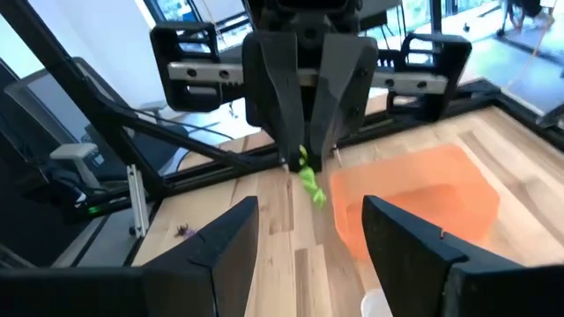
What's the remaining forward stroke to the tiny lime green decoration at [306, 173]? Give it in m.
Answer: 0.016 m
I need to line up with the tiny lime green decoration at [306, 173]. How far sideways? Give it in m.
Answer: left: 0.003 m
